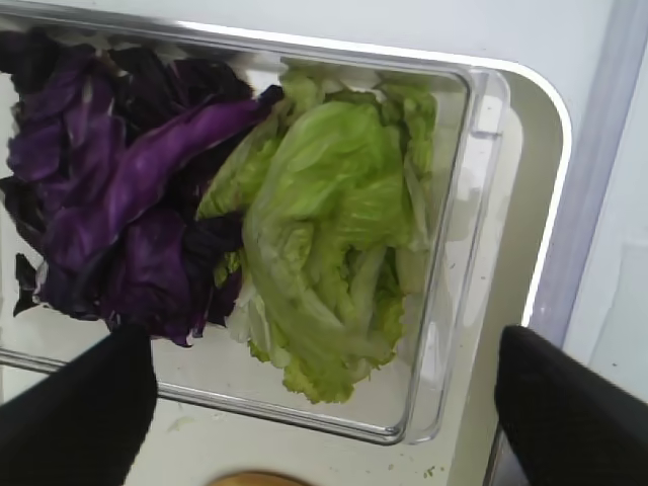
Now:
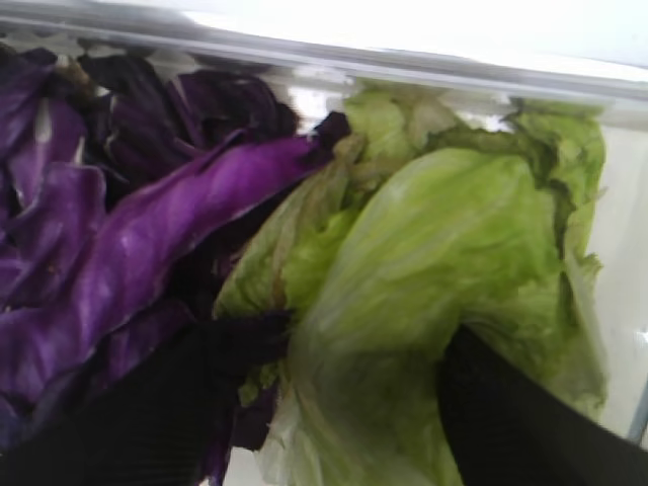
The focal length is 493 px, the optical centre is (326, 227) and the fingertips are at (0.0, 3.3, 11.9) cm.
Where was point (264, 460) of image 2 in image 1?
[231, 323]
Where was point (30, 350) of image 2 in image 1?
[76, 237]
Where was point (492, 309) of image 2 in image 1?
[358, 195]
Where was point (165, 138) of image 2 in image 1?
[165, 101]
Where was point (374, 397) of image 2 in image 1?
[293, 254]
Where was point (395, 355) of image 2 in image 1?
[304, 227]
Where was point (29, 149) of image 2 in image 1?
[78, 106]
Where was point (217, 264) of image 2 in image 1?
[198, 189]
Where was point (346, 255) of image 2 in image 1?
[274, 164]
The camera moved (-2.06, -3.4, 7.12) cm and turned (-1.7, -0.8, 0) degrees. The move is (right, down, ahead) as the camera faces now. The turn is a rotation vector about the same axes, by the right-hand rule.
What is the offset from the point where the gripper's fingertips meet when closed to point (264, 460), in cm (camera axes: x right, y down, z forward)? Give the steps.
Same point in image 1: (231, 323)
Lens distortion: small
Without the rotation = (231, 323) rotated by (1.7, 0.8, 0) degrees = (239, 308)
Shift in y = 308 - 460 = -152 px
Pixels from centre = 308 - 227 = 81 px
Depth = (focal length × move down - pixels from centre × move ahead) / shift = (493 × (-3.4) - 81 × 7.12) / (-152) = (-1676.2 - 576.72) / (-152) = -2252.92 / (-152) = 14.8 cm
Right of the camera = (x - centre x) × depth / focal length = (264 - 326) × 14.8 / 493 = -1.9 cm
Down from the camera = (y - centre y) × depth / focal length = (460 - 227) × 14.8 / 493 = 7.0 cm
From the fingertips = (right, down, depth) - fingertips = (-1.9, 7.0, 14.8) - (0.0, 3.3, 11.9) = (-1.9, 3.7, 2.9) cm
If I closed now, would that point be between the fingertips? no
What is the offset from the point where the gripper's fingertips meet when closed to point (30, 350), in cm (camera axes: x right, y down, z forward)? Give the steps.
Same point in image 1: (76, 237)
Lens distortion: small
Without the rotation = (76, 237) rotated by (1.7, 0.8, 0) degrees = (85, 222)
Shift in y = 222 - 350 = -128 px
Pixels from centre = 222 - 227 = -5 px
Depth = (focal length × move down - pixels from centre × move ahead) / shift = (493 × (-3.4) - (-5) × 7.12) / (-128) = (-1676.2 - (-35.6)) / (-128) = -1640.6 / (-128) = 12.8 cm
Right of the camera = (x - centre x) × depth / focal length = (30 - 326) × 12.8 / 493 = -7.7 cm
Down from the camera = (y - centre y) × depth / focal length = (350 - 227) × 12.8 / 493 = 3.2 cm
From the fingertips = (right, down, depth) - fingertips = (-7.7, 3.2, 12.8) - (0.0, 3.3, 11.9) = (-7.7, -0.1, 0.9) cm
If I closed now, would that point be between the fingertips? no
